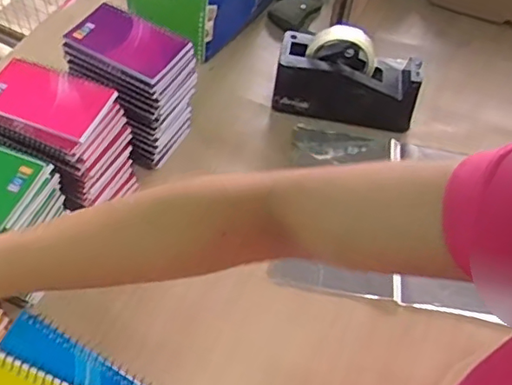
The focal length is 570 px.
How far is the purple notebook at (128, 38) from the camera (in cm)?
66.4
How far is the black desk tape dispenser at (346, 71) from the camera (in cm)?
79.2
